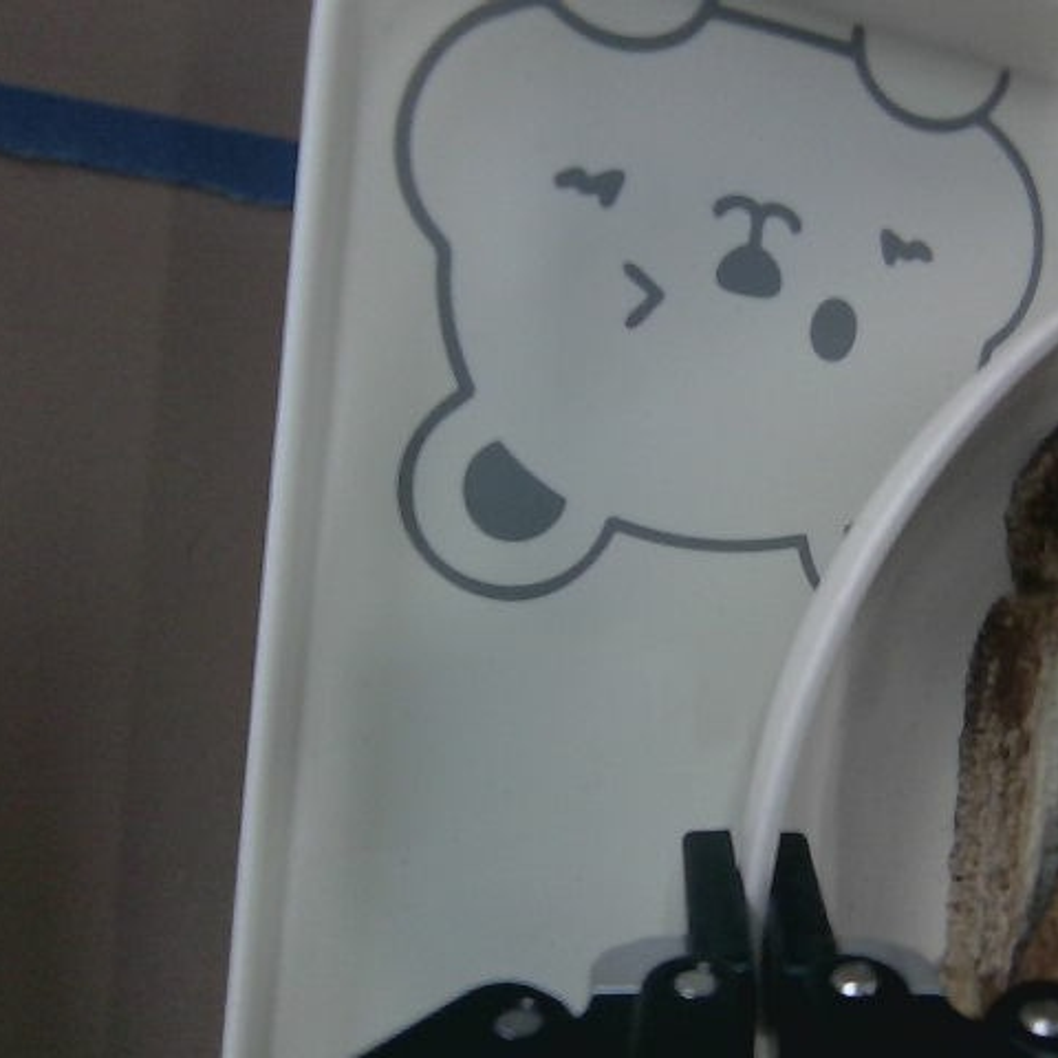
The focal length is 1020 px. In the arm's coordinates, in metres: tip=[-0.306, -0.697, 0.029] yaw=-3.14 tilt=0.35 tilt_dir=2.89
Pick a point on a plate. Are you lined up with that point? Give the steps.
Plate: at (856, 765)
Where the gripper would land: (671, 809)
Gap right in the image ≈ 0.026 m
Gap up in the image ≈ 0.014 m
Image right, in the arm's axes = (cos(yaw), sin(yaw)) = (cos(-3.14), sin(-3.14)) = (-1.000, -0.002)
Image up, in the arm's axes = (-sin(yaw), cos(yaw)) = (0.002, -1.000)
Move = gap right · image right + gap up · image up = 0.026 · (-1.000, -0.002) + 0.014 · (0.002, -1.000) = (-0.026, -0.014) m
New position = tip + move = (-0.306, -0.697) + (-0.026, -0.014) = (-0.332, -0.711) m
Length of the move = √((-0.026)² + (-0.014)²) = 0.030 m
Lined up (within 0.02 m)? 0.030 ≥ 0.02, so no
